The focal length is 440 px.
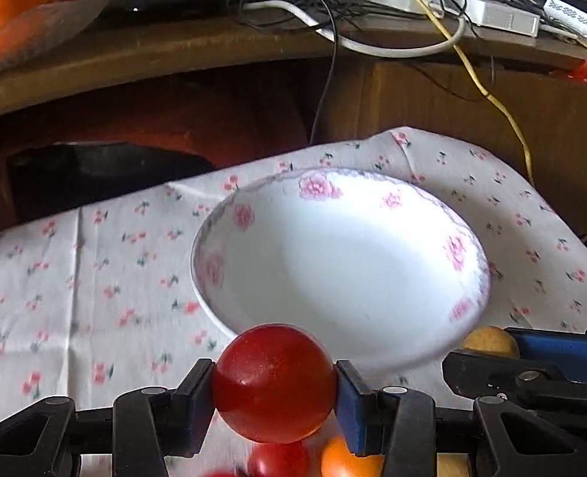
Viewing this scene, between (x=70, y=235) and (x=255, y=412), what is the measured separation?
0.264 meters

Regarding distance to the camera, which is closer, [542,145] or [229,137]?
[229,137]

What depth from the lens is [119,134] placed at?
0.372 metres

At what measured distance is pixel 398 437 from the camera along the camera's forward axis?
79 mm

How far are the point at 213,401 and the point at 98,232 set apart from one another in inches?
9.53

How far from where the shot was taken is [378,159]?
37.8 centimetres

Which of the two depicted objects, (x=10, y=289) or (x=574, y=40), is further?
(x=574, y=40)

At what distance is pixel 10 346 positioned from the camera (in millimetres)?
237

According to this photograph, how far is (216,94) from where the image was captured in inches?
17.34

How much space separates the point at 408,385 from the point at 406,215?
0.133m

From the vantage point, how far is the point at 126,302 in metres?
0.274

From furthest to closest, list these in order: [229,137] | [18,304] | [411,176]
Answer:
[229,137]
[411,176]
[18,304]

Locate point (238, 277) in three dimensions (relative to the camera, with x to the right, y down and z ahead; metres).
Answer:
(-0.034, 0.025, 0.277)

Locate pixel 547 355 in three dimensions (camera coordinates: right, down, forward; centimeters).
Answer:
(10.4, 4.6, 15.5)

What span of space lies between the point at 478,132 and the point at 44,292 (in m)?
0.426

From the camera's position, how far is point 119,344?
247 millimetres

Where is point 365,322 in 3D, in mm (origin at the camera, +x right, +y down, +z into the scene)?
(44, 50, 260)

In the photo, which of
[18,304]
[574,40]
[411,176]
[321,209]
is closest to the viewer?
[18,304]

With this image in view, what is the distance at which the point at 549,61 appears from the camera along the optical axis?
0.420 metres

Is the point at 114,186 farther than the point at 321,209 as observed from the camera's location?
Yes

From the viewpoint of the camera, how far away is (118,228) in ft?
1.089

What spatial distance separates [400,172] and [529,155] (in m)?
0.191

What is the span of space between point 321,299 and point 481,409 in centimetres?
18.8
